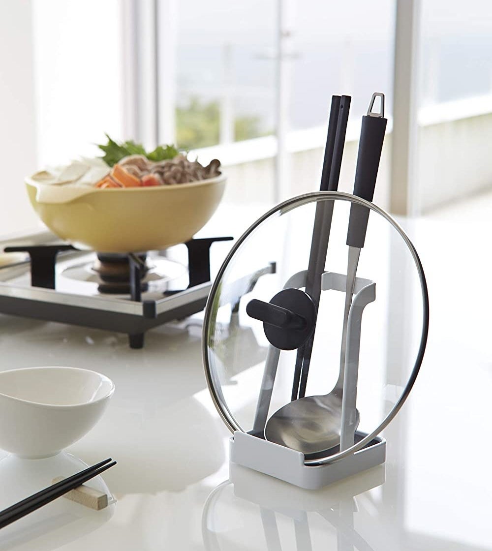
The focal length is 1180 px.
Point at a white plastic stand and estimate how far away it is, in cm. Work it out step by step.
Pixel: (294, 459)
Edge pixels: (290, 482), (355, 279)
Apparent size = √((355 - 290)² + (482 - 279)²) = 213 px
Physical size ≈ 16.2 cm
Distance = focal length · physical size / apparent size = 1180 · 16.2 / 213 = 89.7 cm
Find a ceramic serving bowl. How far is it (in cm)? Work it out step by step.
Pixel: (126, 214)
Edge pixels: (38, 215), (215, 209)
Apparent size = √((215 - 38)² + (215 - 209)²) = 177 px
Physical size ≈ 19.2 cm
Distance = focal length · physical size / apparent size = 1180 · 19.2 / 177 = 128.0 cm
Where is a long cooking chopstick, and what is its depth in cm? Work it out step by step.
Pixel: (318, 224)
Edge pixels: (293, 398), (335, 96)
Apparent size = √((335 - 293)² + (398 - 96)²) = 305 px
Physical size ≈ 23.4 cm
Distance = focal length · physical size / apparent size = 1180 · 23.4 / 305 = 90.5 cm
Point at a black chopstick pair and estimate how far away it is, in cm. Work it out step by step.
Pixel: (322, 228)
Edge pixels: (295, 399), (344, 95)
Apparent size = √((344 - 295)² + (399 - 95)²) = 308 px
Physical size ≈ 23.6 cm
Distance = focal length · physical size / apparent size = 1180 · 23.6 / 308 = 90.4 cm
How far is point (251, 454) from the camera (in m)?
0.914
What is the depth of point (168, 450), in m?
0.961
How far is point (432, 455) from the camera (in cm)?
95.1
